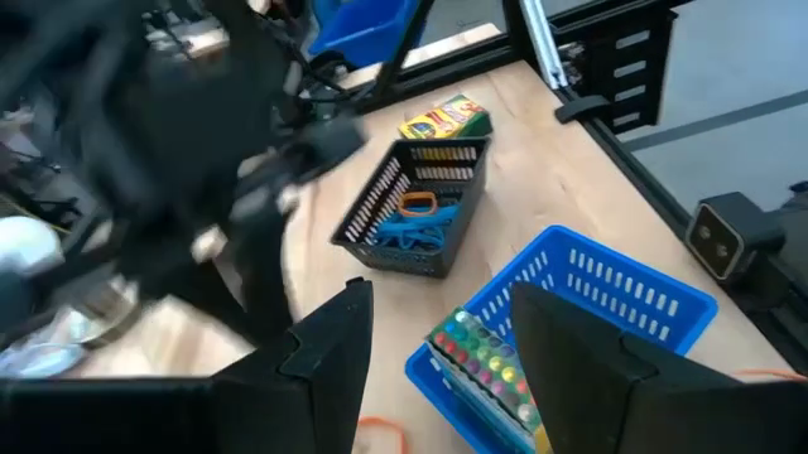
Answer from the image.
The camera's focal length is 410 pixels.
fingertip line-up move for the crayon box located at (486, 360): Right by 3 cm, down by 7 cm.
the crayon box located at (486, 360) forward offset from fingertips along the gripper's pointing direction: 7 cm.
